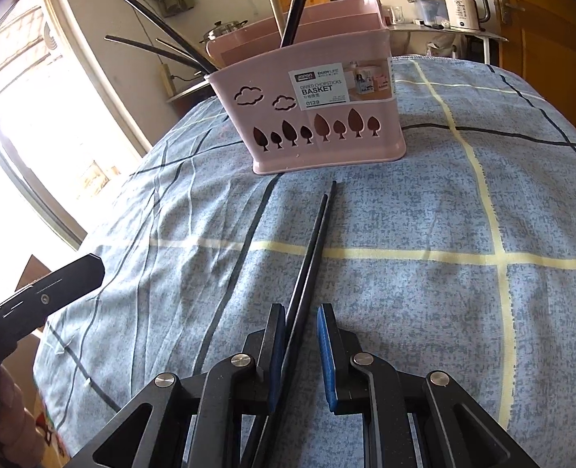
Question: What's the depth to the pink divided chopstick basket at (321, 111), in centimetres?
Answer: roughly 17.6 centimetres

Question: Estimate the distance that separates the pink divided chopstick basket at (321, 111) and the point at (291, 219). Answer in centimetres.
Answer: roughly 8.8 centimetres

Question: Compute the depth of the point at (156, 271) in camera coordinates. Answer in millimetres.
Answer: roughly 197 millimetres

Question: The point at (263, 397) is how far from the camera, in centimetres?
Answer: roughly 6.3 centimetres

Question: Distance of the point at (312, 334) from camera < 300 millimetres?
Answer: yes

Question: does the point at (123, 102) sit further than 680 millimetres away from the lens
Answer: yes

